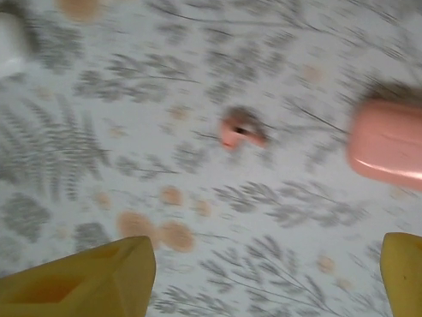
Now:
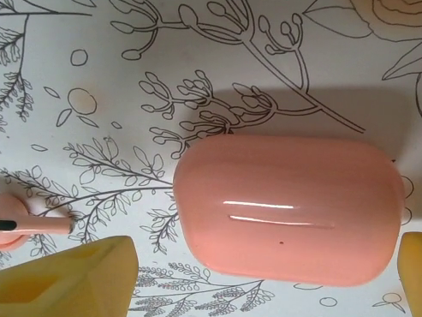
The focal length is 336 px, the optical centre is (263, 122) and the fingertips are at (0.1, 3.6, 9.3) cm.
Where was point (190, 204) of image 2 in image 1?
[361, 128]
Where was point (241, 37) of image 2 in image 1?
[403, 56]
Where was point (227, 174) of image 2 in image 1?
[387, 115]
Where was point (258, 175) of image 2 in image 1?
[402, 117]
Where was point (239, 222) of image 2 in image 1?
[385, 139]
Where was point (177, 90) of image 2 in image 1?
[362, 76]
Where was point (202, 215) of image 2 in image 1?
[366, 134]
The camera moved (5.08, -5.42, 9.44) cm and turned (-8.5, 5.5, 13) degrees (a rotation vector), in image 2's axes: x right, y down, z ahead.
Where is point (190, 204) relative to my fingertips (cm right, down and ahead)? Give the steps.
In image 1: (361, 128)
Lens distortion: small
Corrected for the turn = (361, 128) rotated by (8.5, -5.5, -13) degrees = (321, 60)
Shift in y = 60 - 204 = -144 px
Pixels from centre = 60 - 122 = -62 px
Depth = (focal length · move down - pixels from centre · move ahead) / shift = (336 · (-5.42) - (-62) · 9.44) / (-144) = (-1821.12 - (-585.28)) / (-144) = -1235.84 / (-144) = 8.6 cm
Right of the camera = (x - centre x) · depth / focal length = (190 - 263) · 8.6 / 336 = -1.9 cm
Down from the camera = (y - centre y) · depth / focal length = (204 - 122) · 8.6 / 336 = 2.1 cm
Offset = (right, down, depth) - fingertips = (-1.9, 2.1, 8.6) - (0.1, 3.6, 9.3) = (-2.0, -1.5, -0.7) cm
Between the fingers? maybe
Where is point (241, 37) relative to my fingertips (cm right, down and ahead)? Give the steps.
In image 1: (403, 56)
Lens distortion: small
Corrected for the turn = (403, 56) rotated by (8.5, -5.5, -13) degrees = (348, -21)
Shift in x = 348 - 241 = 107 px
Pixels from centre = 348 - 263 = 85 px
Depth = (focal length · move right - pixels from centre · move ahead) / shift = (336 · 5.08 - 85 · 9.44) / 107 = (1706.88 - 802.4) / 107 = 904.48 / 107 = 8.5 cm
Right of the camera = (x - centre x) · depth / focal length = (241 - 263) · 8.5 / 336 = -0.6 cm
Down from the camera = (y - centre y) · depth / focal length = (37 - 122) · 8.5 / 336 = -2.2 cm
Offset = (right, down, depth) - fingertips = (-0.6, -2.2, 8.5) - (0.1, 3.6, 9.3) = (-0.7, -5.8, -0.8) cm
Between the fingers? no
